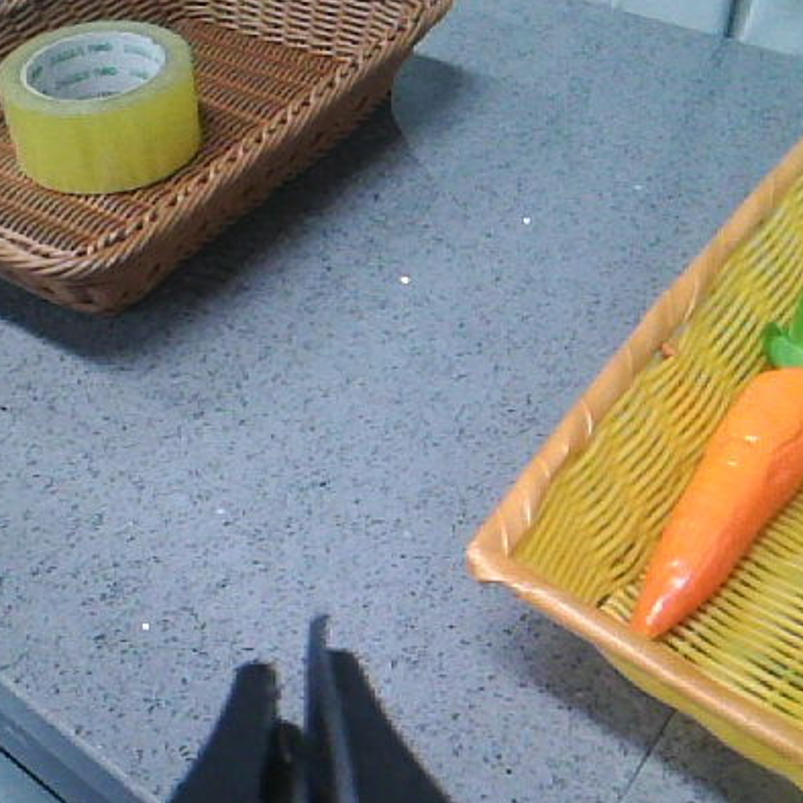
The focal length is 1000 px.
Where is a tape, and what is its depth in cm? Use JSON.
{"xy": [135, 129], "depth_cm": 54.2}
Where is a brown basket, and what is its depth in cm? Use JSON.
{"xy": [294, 68], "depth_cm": 66.2}
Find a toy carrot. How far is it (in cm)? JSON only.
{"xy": [769, 443], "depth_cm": 38.5}
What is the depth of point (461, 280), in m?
0.526
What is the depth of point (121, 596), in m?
0.404
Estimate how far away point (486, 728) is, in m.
0.358
